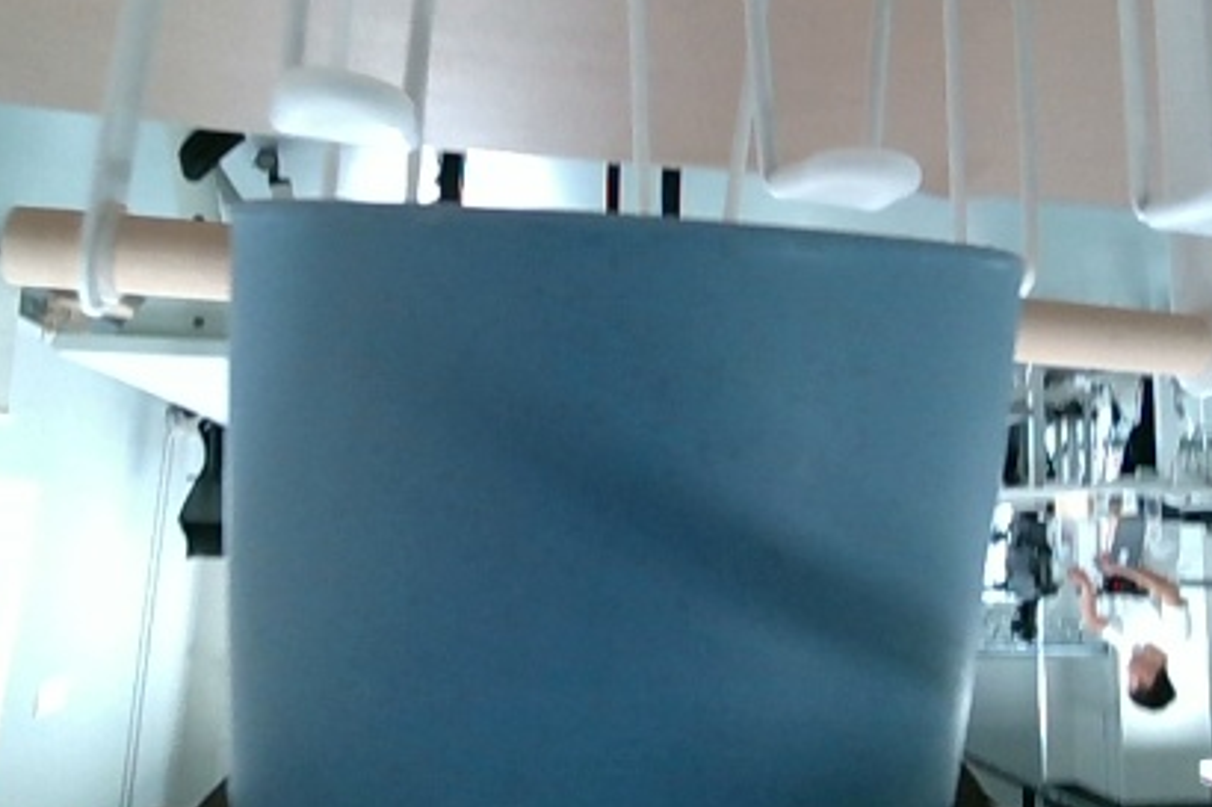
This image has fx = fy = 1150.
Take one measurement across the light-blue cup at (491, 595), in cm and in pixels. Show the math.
True span ≈ 6.7 cm
Opposite edges: (230, 591), (977, 604)
Span in pixels = sqrt((977 - 230)^2 + (604 - 591)^2) = 747 px
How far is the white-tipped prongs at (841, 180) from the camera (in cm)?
18.8
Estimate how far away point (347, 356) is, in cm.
9.1
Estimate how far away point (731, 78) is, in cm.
54.3
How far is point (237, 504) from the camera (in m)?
0.101
